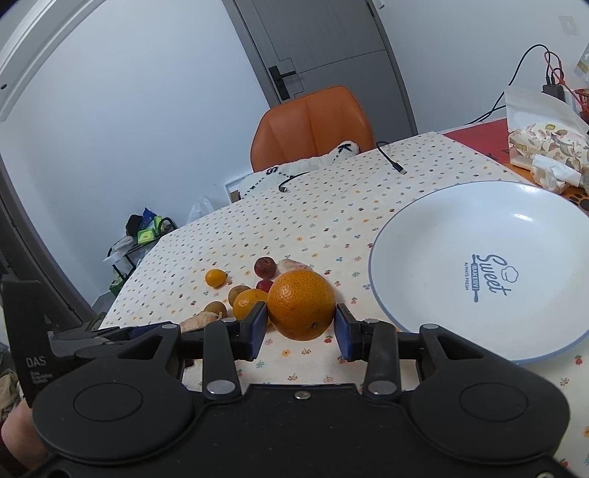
Quick one: the orange @ <301, 299> wider than 1 cm? Write 1 for yes and 0 for no.
=> 1
quick depth q: does the orange @ <301, 299> need to go farther from the cam or closer to the cam to get to the white plate @ <520, 236>?
=> farther
If you use the orange @ <301, 299> as a reference, is the white plate @ <520, 236> on the left or the right in the photo?
=> right
